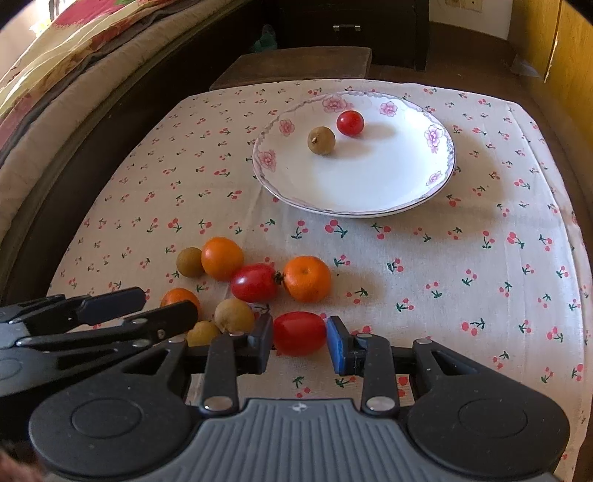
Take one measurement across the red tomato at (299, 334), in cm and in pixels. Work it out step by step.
Actual span ≈ 2.4 cm
Edges: (299, 311), (299, 355)
Span in pixels = 355 − 311 = 44 px
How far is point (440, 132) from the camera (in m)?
0.218
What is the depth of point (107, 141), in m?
0.334
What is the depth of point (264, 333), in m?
0.112
